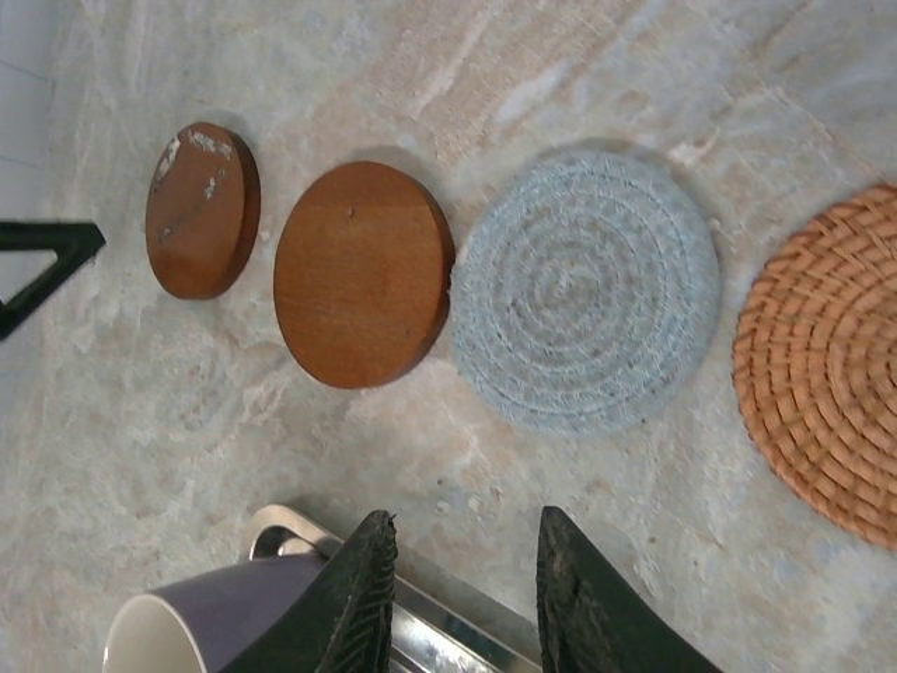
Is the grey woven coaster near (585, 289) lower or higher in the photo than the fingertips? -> higher
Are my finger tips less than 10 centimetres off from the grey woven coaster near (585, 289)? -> no
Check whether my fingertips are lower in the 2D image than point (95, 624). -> no
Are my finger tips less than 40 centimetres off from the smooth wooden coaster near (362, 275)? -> yes
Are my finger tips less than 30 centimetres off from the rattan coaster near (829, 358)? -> yes
